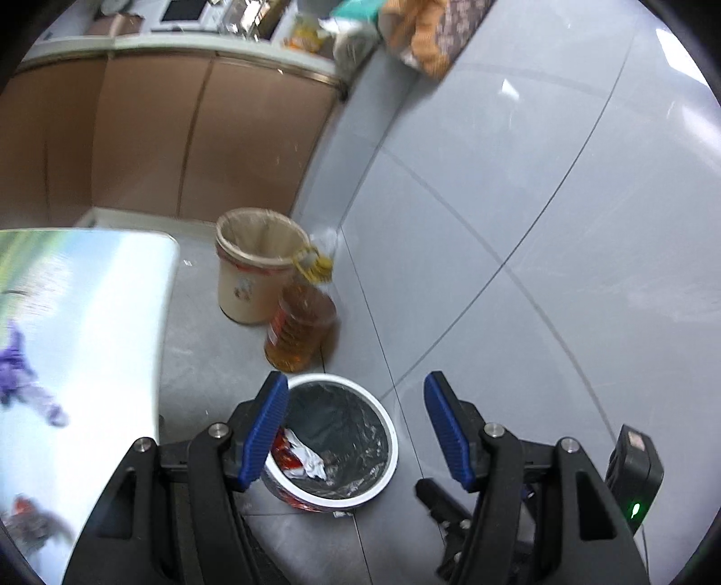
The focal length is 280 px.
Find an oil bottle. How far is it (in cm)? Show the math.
Position in the image: (306, 313)
Edge pixels: (279, 300), (333, 324)
Size in the image = √((333 - 279)² + (324 - 300)²) = 59 px
True size ≈ 14.7 cm
Depth = focal length × true size / size in the image = 280 × 14.7 / 59 = 69.8 cm
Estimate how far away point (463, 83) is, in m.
0.413
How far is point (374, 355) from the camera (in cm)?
59.4
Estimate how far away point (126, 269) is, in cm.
23.5
